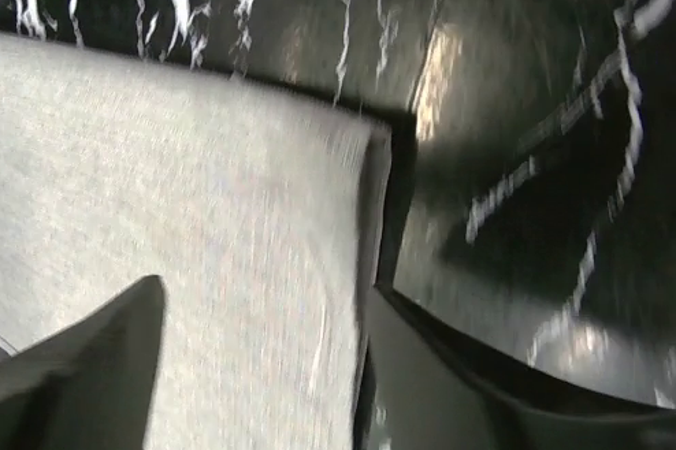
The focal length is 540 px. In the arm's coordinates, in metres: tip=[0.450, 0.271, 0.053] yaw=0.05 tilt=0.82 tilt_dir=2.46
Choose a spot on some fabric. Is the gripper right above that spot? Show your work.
Fabric: at (52, 175)
Spot straight below the gripper: (338, 247)
Gap right in the image: about -0.178 m
Gap up in the image: about -0.005 m (as if seen from straight overhead; perspective puts the point's pixel above the landing spot)
Image right, in the arm's axes = (cos(yaw), sin(yaw)) = (cos(0.05), sin(0.05)) = (0.999, 0.050)
Image up, in the arm's axes = (-sin(yaw), cos(yaw)) = (-0.050, 0.999)
Move = gap right * image right + gap up * image up = -0.178 * (0.999, 0.050) + (-0.005) * (-0.050, 0.999) = (-0.178, -0.014) m
New position = tip + move = (0.450, 0.271) + (-0.178, -0.014) = (0.272, 0.257) m
Length of the move = sqrt((-0.178)^2 + (-0.014)^2) = 0.179 m
Lined up (within 0.02 m)? 0.179 >= 0.02, so no
